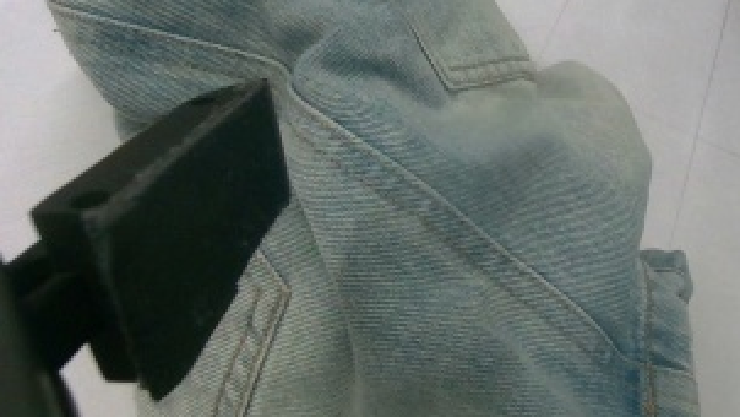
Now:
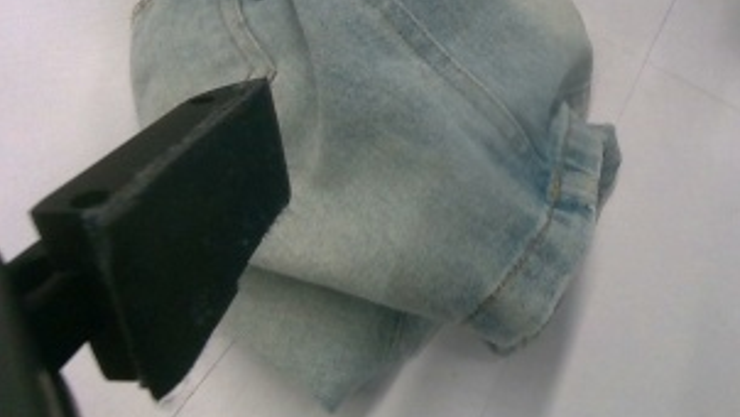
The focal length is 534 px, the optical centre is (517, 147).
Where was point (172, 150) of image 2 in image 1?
on the gripper
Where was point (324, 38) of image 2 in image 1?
[354, 276]
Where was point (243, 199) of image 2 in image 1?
on the gripper
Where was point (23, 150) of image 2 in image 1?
out of view
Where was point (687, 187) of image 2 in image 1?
out of view
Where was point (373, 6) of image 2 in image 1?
[410, 212]
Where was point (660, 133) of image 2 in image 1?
[724, 231]
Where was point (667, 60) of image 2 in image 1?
[720, 131]
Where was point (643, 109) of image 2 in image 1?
[701, 201]
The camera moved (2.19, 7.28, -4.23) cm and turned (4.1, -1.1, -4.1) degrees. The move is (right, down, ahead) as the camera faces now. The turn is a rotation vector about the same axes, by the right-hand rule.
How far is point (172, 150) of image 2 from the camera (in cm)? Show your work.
In image 1: it moves with the camera, so can't triangulate
Depth: about 6.3 cm
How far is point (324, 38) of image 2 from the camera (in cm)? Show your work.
In image 1: (354, 276)
Lens distortion: small
With the camera's turn undone = (354, 276) rotated by (-4.1, 1.1, 4.1) degrees = (352, 304)
Parallax in y = 304 - 38 = 266 px
Pixels from centre = 304 - 147 = 157 px
Depth = (focal length * move down - pixels from centre * move ahead) / parallax = (534 * 7.28 - 157 * (-4.23)) / 266 = (3887.52 - (-664.11)) / 266 = 4551.63 / 266 = 17.1 cm
